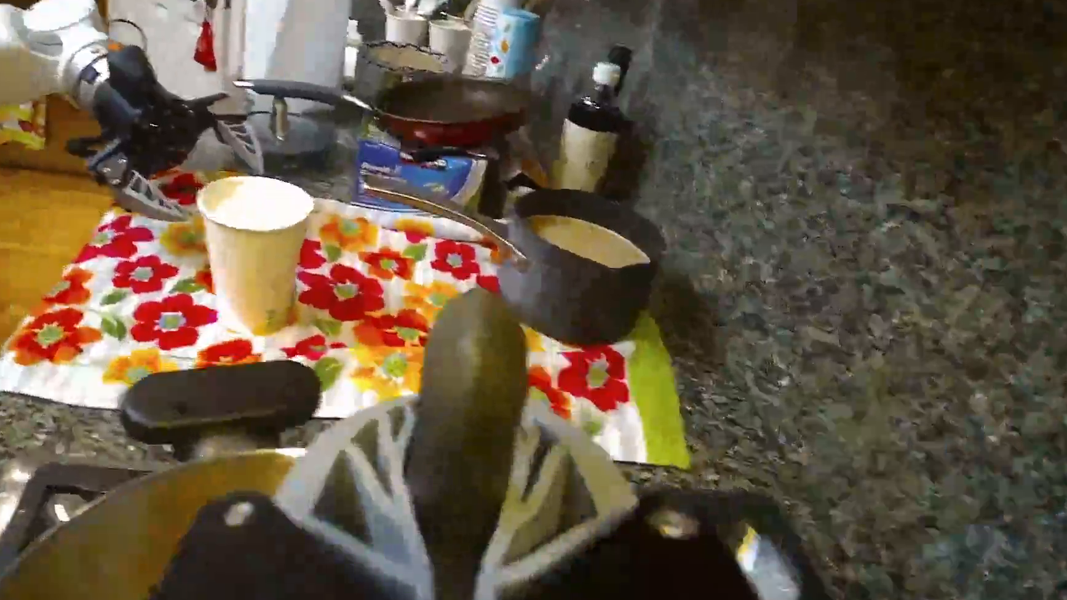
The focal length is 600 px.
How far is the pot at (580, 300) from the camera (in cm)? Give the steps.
Real span ≈ 27.7 cm
Edge pixels: (365, 185), (650, 296)
Apparent span = √((650 − 365)² + (296 − 185)²) = 306 px
Distance = focal length × real span / apparent span = 600 × 27.7 / 306 = 54.3 cm
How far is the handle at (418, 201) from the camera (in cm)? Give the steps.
Real span ≈ 15.6 cm
Edge pixels: (365, 177), (518, 246)
Apparent span = √((518 − 365)² + (246 − 177)²) = 168 px
Distance = focal length × real span / apparent span = 600 × 15.6 / 168 = 55.7 cm
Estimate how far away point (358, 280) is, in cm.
57.8
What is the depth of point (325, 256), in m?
0.605
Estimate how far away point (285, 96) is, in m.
0.762
